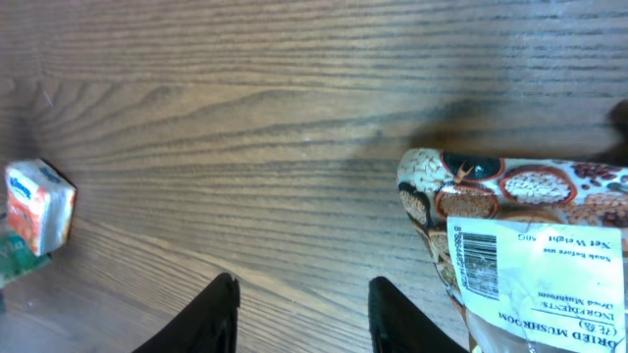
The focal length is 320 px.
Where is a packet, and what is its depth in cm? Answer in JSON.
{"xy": [42, 192], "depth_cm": 25.8}
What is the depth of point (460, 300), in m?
0.122
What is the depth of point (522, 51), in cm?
12.3
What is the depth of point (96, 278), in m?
0.307
